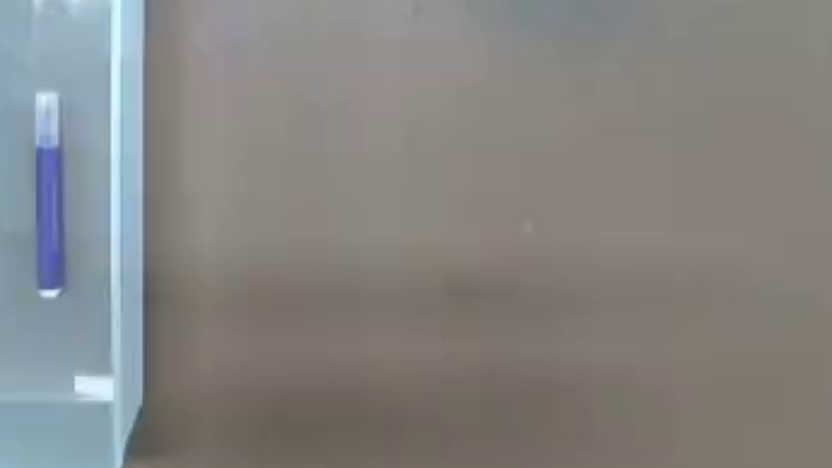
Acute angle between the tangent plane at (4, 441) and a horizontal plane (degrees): 87
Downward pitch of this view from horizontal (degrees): 81
